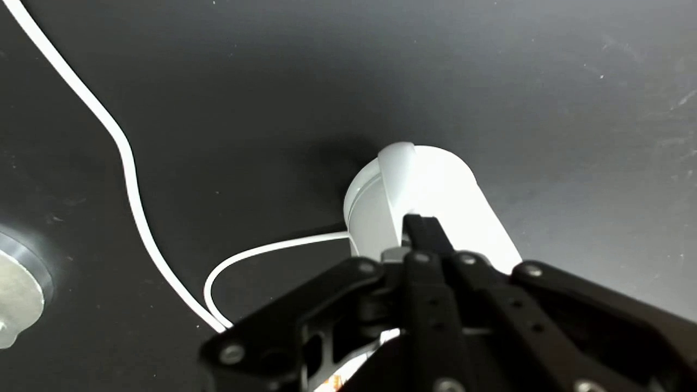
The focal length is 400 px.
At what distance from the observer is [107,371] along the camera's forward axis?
51.9 centimetres

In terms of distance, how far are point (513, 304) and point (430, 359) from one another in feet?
0.109

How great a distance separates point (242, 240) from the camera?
422 millimetres

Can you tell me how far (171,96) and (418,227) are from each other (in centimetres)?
27.0

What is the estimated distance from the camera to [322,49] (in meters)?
0.324

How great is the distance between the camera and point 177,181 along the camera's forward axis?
378 mm

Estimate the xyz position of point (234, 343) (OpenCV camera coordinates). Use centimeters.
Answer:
(-2.5, 3.2, 8.8)

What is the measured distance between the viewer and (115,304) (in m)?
0.457

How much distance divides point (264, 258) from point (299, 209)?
0.248ft

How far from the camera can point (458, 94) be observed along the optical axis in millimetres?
353

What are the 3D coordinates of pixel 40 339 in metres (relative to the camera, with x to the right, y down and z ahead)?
(-0.370, 0.169, 0.478)

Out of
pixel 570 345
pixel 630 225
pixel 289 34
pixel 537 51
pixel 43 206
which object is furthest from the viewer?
pixel 630 225

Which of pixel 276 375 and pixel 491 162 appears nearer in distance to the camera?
pixel 276 375

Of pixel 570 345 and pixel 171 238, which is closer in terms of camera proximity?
pixel 570 345

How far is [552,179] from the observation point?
411mm

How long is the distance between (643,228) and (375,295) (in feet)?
1.544

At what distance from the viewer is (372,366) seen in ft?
0.282

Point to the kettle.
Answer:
(446, 184)
